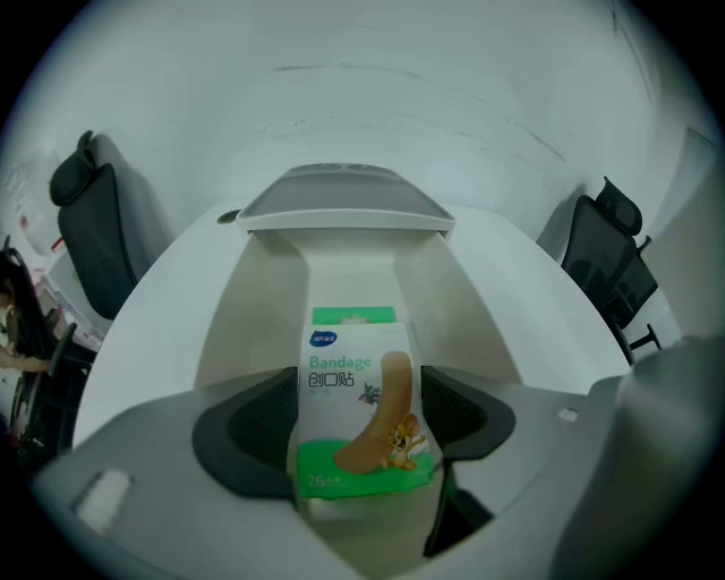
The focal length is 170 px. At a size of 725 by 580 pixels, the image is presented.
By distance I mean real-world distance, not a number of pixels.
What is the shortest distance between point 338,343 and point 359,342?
0.014 metres

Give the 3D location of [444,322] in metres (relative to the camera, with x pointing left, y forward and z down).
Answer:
(-0.069, 0.134, 0.030)

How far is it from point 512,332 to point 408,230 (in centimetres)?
17.6

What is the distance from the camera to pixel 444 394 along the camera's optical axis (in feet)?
0.207

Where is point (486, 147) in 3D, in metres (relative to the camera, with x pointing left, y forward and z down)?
(-0.352, 0.340, -0.397)

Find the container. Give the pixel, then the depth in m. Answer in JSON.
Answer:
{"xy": [255, 305], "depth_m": 0.118}

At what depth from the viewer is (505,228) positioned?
1.271 feet

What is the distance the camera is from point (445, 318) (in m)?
0.133

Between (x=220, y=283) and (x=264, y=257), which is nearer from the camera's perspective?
(x=264, y=257)

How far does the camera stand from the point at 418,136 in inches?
12.93

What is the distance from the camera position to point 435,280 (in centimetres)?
14.6

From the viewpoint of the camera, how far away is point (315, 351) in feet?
0.340

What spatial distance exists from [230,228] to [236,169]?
0.204 meters

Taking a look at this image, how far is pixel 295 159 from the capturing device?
340 mm

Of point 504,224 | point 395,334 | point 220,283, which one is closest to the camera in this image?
point 395,334

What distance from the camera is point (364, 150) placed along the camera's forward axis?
0.348m

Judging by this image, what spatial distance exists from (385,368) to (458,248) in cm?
26.1

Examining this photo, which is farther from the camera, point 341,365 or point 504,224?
point 504,224

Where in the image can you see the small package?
(356, 390)
